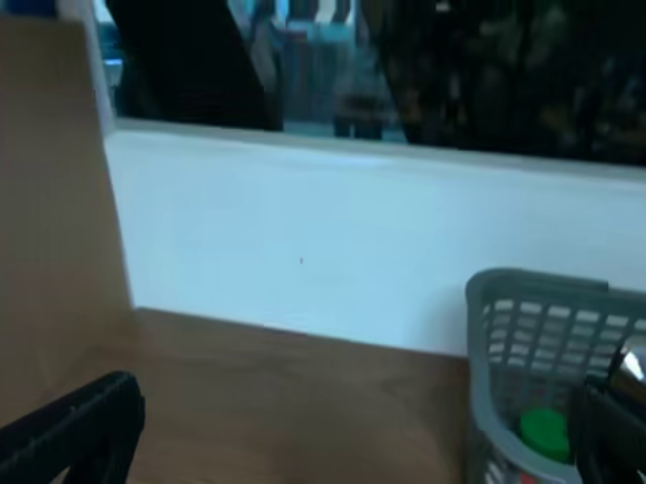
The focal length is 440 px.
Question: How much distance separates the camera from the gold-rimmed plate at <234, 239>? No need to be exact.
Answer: No gold-rimmed plate visible.

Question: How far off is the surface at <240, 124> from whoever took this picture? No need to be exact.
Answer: 0.76 m.

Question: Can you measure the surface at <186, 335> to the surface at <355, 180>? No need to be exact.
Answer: 0.45 m.

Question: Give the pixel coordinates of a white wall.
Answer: <322, 230>

